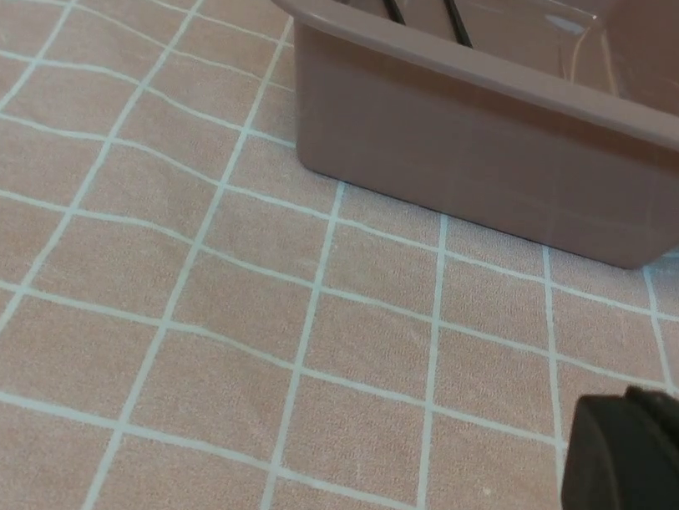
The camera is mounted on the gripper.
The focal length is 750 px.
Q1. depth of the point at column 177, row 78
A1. 343 mm

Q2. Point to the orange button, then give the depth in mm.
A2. Not in this picture

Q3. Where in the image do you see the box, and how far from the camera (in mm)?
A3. column 540, row 112, 267 mm

